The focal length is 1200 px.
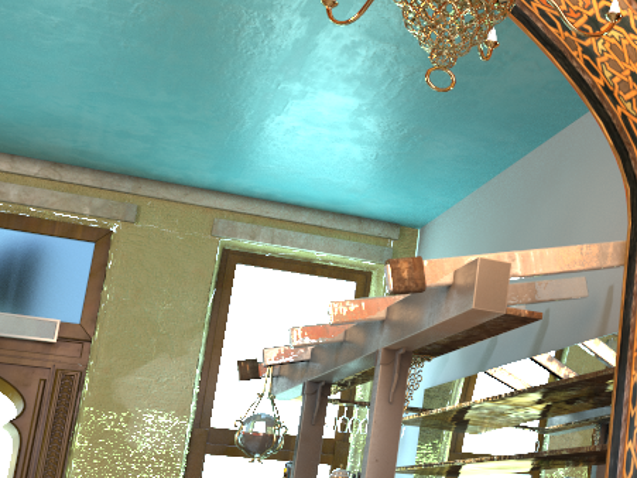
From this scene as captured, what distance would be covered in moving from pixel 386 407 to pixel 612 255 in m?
1.73

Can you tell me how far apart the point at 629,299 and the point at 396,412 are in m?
1.77

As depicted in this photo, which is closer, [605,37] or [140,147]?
[605,37]

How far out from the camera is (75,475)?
1212 centimetres

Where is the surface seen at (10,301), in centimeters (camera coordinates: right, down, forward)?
(-269, 60, 1249)

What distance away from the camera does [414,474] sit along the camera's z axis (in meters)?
11.3

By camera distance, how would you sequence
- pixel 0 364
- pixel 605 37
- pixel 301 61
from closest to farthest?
pixel 605 37, pixel 301 61, pixel 0 364

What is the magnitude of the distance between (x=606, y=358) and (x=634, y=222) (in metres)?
1.59

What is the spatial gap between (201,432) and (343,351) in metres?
4.32

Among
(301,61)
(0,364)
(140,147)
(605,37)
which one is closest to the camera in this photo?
(605,37)

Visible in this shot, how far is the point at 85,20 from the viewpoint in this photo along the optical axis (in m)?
8.88

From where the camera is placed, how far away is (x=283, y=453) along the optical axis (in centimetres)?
1261

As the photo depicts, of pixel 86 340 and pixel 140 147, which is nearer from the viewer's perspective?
pixel 140 147

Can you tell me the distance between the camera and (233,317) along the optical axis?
504 inches

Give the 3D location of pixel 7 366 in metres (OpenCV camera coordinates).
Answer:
(-2.70, 1.20, 12.45)

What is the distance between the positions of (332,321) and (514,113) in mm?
2689

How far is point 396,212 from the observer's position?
12692 mm

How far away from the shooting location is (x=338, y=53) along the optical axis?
28.5 ft

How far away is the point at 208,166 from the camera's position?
11967 mm

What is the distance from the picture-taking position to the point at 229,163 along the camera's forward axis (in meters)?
11.8

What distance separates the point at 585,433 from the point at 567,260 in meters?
1.84

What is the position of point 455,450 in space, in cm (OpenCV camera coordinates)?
(117, 181, 1044)
